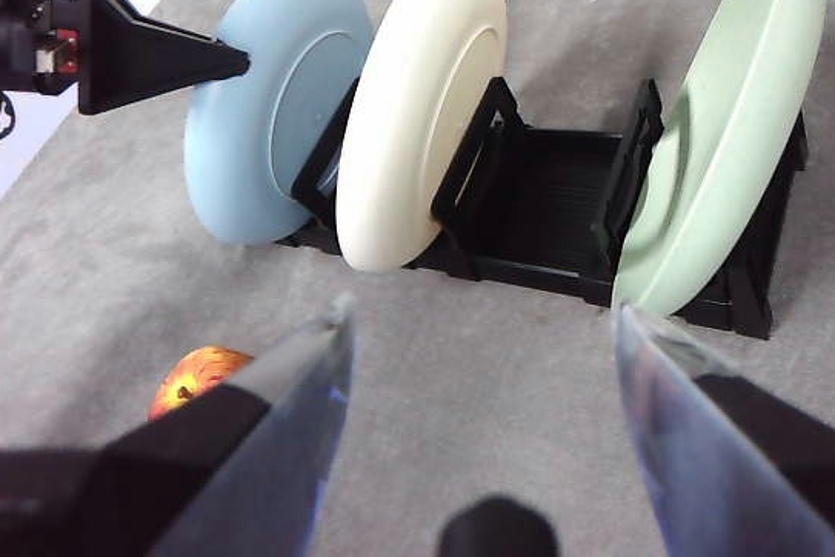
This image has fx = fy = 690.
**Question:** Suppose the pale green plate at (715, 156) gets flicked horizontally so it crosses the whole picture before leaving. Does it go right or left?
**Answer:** left

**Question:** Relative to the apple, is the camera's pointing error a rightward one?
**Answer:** yes

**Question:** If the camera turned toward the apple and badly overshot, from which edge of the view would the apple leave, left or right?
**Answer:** right

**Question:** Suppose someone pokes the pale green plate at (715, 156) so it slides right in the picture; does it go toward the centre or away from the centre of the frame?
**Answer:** away from the centre

